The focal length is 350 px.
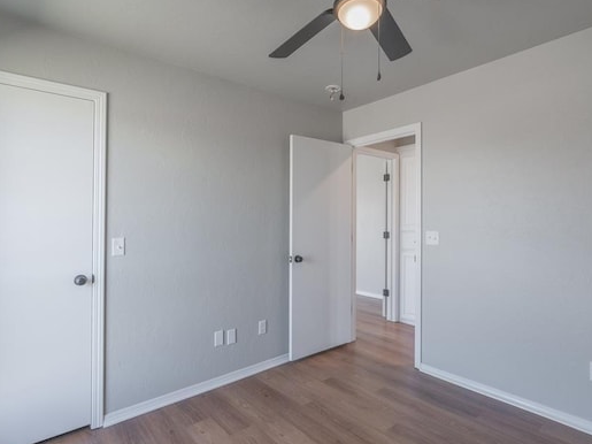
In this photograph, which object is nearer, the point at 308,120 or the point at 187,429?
the point at 187,429

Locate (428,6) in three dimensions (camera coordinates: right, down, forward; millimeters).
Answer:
(718, -1171, 1882)

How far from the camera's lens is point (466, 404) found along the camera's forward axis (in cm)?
247

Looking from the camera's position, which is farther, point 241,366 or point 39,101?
point 241,366

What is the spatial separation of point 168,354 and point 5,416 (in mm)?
907

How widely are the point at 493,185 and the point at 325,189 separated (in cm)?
144

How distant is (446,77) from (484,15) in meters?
0.85

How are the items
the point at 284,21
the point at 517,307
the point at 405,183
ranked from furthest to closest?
the point at 405,183 → the point at 517,307 → the point at 284,21

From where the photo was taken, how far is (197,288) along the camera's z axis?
2686mm

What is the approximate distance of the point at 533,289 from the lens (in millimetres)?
2357

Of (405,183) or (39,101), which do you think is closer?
(39,101)

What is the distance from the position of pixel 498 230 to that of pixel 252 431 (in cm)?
217

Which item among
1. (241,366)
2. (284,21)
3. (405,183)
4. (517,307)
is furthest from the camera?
(405,183)

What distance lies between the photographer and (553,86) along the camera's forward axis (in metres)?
2.26

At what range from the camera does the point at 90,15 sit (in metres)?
1.99

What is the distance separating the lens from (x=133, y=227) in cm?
240

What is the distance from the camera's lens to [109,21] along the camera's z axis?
2.04 meters

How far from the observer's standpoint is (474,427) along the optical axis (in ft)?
7.22

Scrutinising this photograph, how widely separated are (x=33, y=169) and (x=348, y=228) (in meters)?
2.62

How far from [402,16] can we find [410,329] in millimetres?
3347

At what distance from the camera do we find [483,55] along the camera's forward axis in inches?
96.4

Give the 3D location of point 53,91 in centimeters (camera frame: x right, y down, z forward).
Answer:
(-144, -78, 210)

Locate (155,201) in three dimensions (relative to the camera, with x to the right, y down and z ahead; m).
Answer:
(-0.99, -0.14, 2.49)
